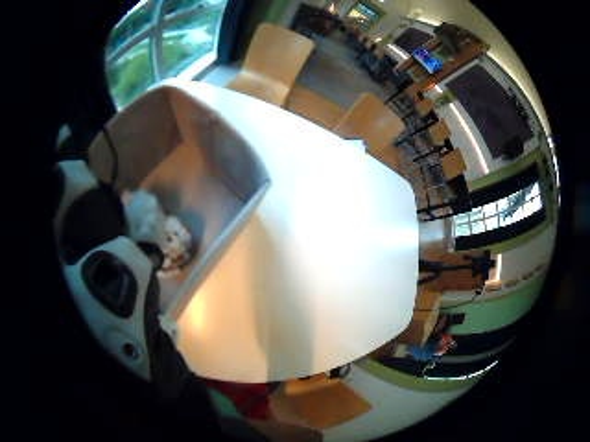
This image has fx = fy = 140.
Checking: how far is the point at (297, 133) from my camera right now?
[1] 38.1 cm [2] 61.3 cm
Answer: 1
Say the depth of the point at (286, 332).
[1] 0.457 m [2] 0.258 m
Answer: 2
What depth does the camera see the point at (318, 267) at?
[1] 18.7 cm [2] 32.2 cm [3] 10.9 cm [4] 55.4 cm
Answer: 2
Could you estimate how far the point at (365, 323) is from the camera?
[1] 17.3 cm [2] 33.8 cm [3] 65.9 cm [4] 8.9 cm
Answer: 2
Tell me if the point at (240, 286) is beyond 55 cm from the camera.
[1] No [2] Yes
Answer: 1
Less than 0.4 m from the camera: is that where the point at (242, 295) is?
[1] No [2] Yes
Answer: 2
